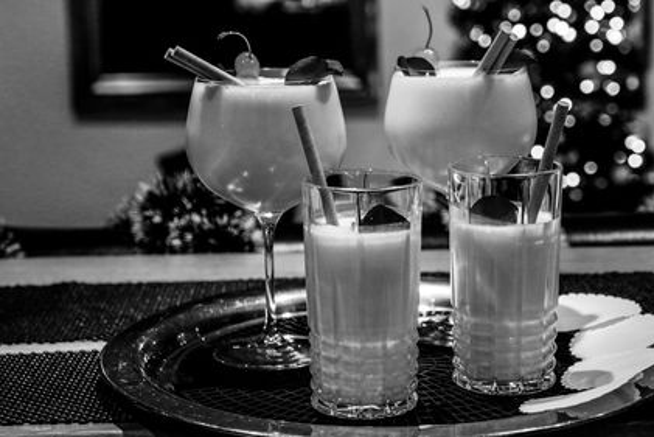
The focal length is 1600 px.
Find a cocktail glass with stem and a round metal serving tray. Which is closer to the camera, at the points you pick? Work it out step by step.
Cocktail glass with stem: at (261, 174), depth ≈ 117.3 cm
Round metal serving tray: at (283, 400), depth ≈ 106.4 cm
Compare the depths: 106.4 < 117.3
Answer: round metal serving tray
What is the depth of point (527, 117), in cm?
127.5
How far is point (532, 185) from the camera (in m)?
1.06
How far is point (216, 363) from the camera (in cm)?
116.4
